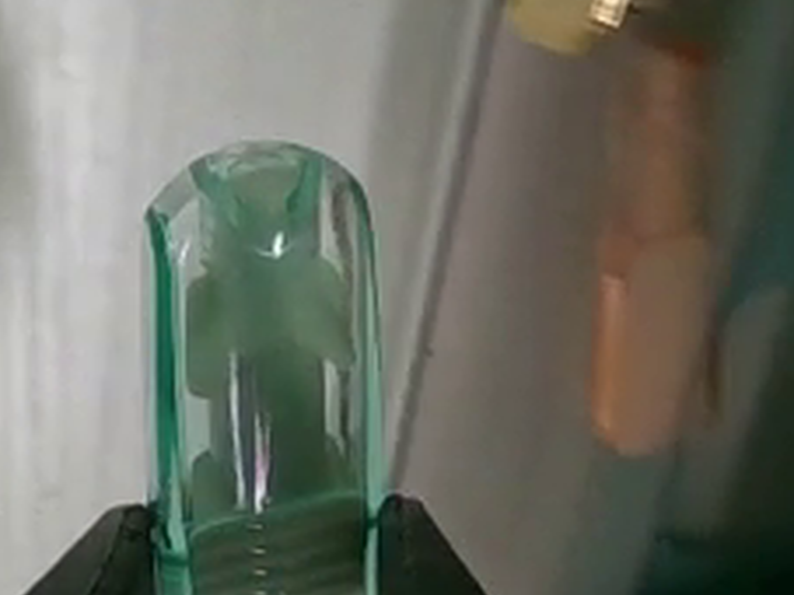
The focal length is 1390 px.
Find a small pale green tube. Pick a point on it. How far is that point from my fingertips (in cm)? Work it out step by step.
Where the fingertips would meet: at (269, 532), depth ≈ 14.9 cm
Small pale green tube: at (260, 236), depth ≈ 13.2 cm
Forward = object depth - fingertip depth = 13.2 - 14.9 = -1.7 cm
Right of the fingertips ≈ 0.0 cm
Down from the fingertips ≈ -3.0 cm
Total distance = √(forward² + right² + down²) = √((-1.7)² + 0.0² + (-3.0)²) = 3.4 cm
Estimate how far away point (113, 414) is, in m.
0.25
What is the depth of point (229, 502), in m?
0.14
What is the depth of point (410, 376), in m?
0.28
